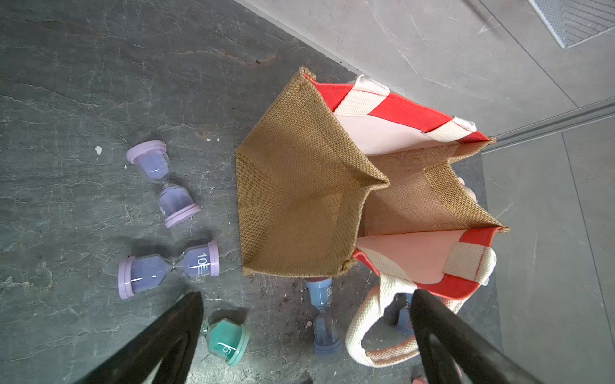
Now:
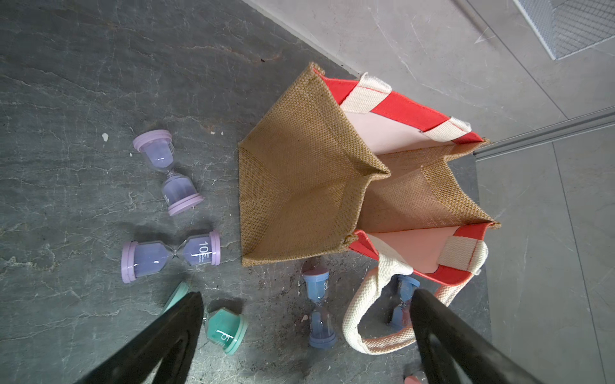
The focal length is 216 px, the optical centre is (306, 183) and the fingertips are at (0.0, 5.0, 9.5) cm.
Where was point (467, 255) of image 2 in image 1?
[474, 263]
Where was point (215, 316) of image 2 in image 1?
[217, 327]
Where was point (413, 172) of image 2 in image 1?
[416, 174]
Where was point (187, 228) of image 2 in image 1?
[185, 238]
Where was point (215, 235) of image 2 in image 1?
[214, 245]
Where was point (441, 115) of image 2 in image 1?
[443, 115]
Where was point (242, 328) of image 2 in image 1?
[244, 339]
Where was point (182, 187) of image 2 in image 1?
[178, 198]
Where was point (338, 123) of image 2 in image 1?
[332, 130]
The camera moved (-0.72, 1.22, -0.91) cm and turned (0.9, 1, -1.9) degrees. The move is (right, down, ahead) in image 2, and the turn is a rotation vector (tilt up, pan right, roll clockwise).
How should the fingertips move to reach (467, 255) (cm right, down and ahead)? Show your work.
In image 1: (474, 263)
Lens distortion: small
Without the rotation = (474, 263) rotated by (-0.9, -1, 1.9) degrees = (466, 271)
Shift in y = 271 - 255 = 16 px
Pixels from centre = 271 - 183 = 88 px
Depth = (focal length · move down - pixels from centre · move ahead) / shift = (216 · 1.22 - 88 · (-0.91)) / 16 = (263.52 - (-80.08)) / 16 = 343.6 / 16 = 21.5 cm
Right of the camera ≈ 16.1 cm
Down from the camera ≈ 6.7 cm
From the fingertips = (right, down, depth) - fingertips = (16.1, 6.7, 21.5) - (0.0, 5.0, 9.5) = (16.1, 1.7, 12.0) cm
Would the fingertips close on that exact spot? no
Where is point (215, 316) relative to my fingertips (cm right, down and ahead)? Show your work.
In image 1: (217, 327)
Lens distortion: small
Without the rotation = (217, 327) rotated by (-0.9, -1, 1.9) degrees = (207, 330)
Shift in y = 330 - 316 = 14 px
Pixels from centre = 330 - 183 = 147 px
Depth = (focal length · move down - pixels from centre · move ahead) / shift = (216 · 1.22 - 147 · (-0.91)) / 14 = (263.52 - (-133.77)) / 14 = 397.29 / 14 = 28.4 cm
Right of the camera ≈ -12.0 cm
Down from the camera ≈ 16.4 cm
From the fingertips = (right, down, depth) - fingertips = (-12.0, 16.4, 28.4) - (0.0, 5.0, 9.5) = (-12.0, 11.4, 18.9) cm
Would the fingertips close on that exact spot? no
